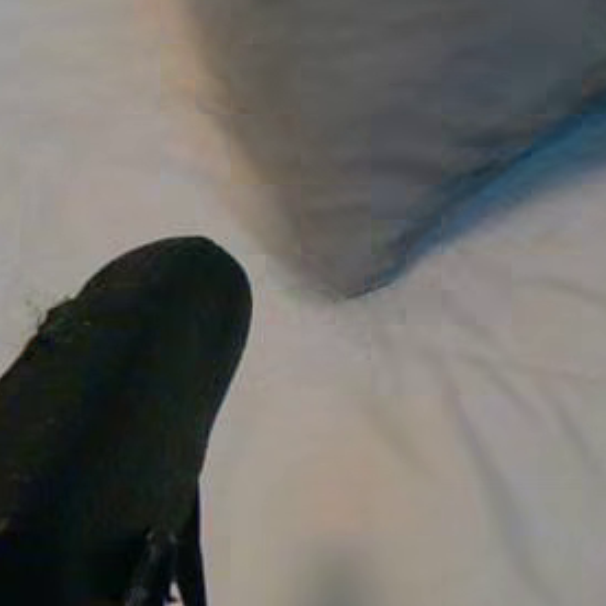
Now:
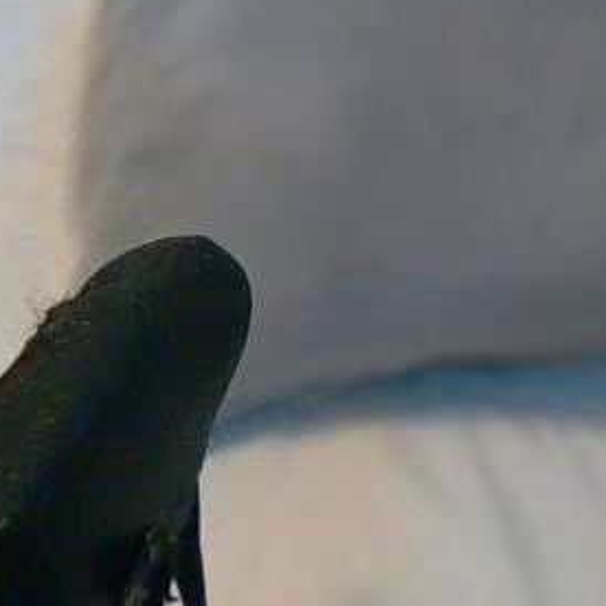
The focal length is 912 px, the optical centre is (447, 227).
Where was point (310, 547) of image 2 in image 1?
[280, 518]
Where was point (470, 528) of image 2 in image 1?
[451, 495]
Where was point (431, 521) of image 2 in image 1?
[409, 488]
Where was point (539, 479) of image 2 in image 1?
[523, 443]
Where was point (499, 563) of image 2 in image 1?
[482, 531]
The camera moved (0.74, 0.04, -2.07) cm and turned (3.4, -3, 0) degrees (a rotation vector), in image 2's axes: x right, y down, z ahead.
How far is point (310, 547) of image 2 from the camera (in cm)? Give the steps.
Match in image 1: (280, 518)
Lens distortion: small
Corrected for the turn = (280, 518) rotated by (-3.4, 3, 0) degrees = (326, 576)
Disparity in y = 576 - 547 = 29 px
Pixels from centre = 576 - 227 = 349 px
Depth = (focal length * move down - pixels from centre * move ahead) / disparity = (912 * 0.04 - 349 * (-2.07)) / 29 = (36.48 - (-722.43)) / 29 = 758.91 / 29 = 26.2 cm
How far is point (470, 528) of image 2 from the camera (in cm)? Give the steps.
Match in image 1: (451, 495)
Lens distortion: small
Corrected for the turn = (451, 495) rotated by (-3.4, 3, 0) degrees = (499, 555)
Disparity in x = 499 - 470 = 29 px
Pixels from centre = 499 - 447 = 52 px
Depth = (focal length * move right - pixels from centre * move ahead) / disparity = (912 * 0.74 - 52 * (-2.07)) / 29 = (674.88 - (-107.64)) / 29 = 782.52 / 29 = 27.0 cm
